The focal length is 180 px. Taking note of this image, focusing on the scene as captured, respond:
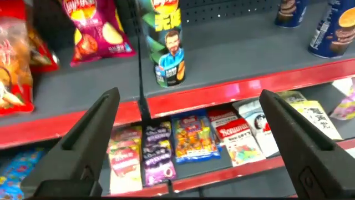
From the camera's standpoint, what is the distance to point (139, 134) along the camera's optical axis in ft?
2.48

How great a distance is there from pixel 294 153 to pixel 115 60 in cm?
44.4

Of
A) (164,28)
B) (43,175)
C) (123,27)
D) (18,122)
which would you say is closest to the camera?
(43,175)

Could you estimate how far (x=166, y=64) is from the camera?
1.039 ft

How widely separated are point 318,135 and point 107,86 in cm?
37.5

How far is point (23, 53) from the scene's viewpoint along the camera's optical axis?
0.40 metres

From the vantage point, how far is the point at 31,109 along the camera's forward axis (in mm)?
349

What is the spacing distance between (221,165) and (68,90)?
1.775 feet

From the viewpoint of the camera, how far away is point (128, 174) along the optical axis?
648 mm

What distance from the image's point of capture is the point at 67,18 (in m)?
0.50

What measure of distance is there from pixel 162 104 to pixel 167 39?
120 mm

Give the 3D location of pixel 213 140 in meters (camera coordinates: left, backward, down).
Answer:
(-0.136, -0.699, 0.141)

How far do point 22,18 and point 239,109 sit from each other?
0.73 metres

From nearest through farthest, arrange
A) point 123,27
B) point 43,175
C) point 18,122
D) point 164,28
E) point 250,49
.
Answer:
point 43,175 → point 164,28 → point 18,122 → point 250,49 → point 123,27

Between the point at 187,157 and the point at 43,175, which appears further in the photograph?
the point at 187,157

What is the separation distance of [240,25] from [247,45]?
0.13 meters

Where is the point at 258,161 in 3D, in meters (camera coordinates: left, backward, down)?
(-0.296, -0.662, 0.213)

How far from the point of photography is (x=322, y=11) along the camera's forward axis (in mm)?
534

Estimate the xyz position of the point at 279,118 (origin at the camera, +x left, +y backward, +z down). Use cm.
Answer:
(-5.9, -10.4, 0.8)

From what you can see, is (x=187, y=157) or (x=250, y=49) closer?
(x=250, y=49)

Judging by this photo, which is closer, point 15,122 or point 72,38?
point 15,122

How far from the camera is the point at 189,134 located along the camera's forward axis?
0.72 metres

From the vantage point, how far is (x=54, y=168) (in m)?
0.07
